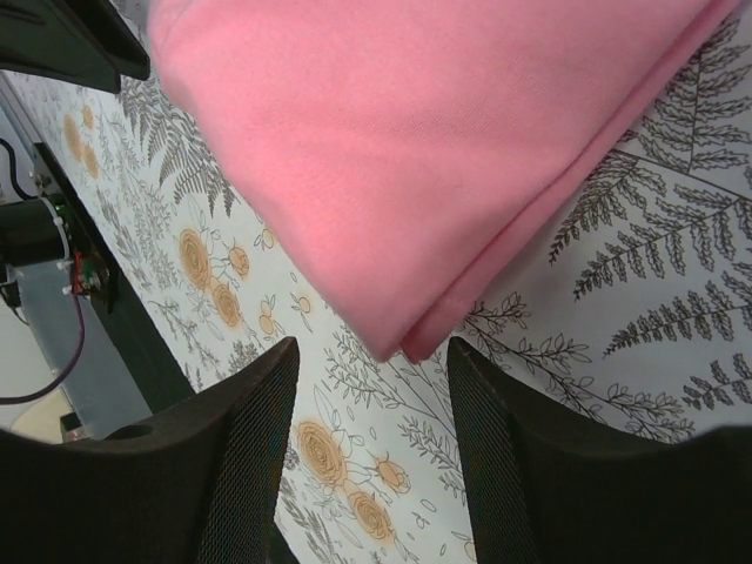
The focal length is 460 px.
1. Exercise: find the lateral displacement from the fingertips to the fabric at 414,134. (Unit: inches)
0.4 inches right.
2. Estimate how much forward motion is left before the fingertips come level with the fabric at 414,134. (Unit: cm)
Around 2.7 centimetres to go.
